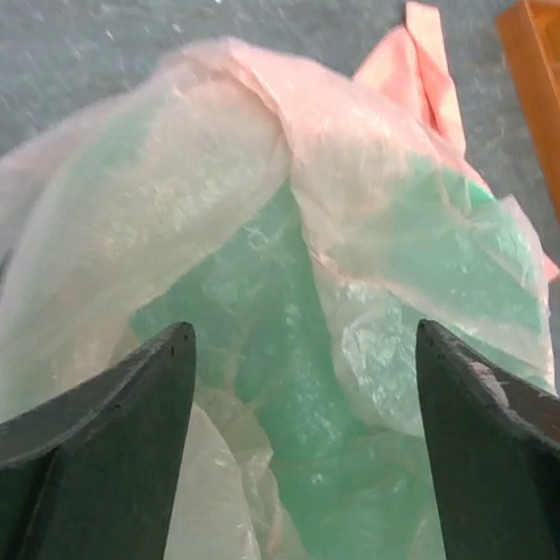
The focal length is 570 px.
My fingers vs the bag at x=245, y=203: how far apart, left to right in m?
To be in line with the bag at x=245, y=203, the fingertips should slide 0.020m to the left.
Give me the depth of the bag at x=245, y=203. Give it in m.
Relative to the camera, the bag at x=245, y=203 sits at a depth of 0.197m.
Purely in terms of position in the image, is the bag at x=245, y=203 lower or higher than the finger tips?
The bag at x=245, y=203 is higher in the image.
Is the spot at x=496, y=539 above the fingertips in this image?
No.
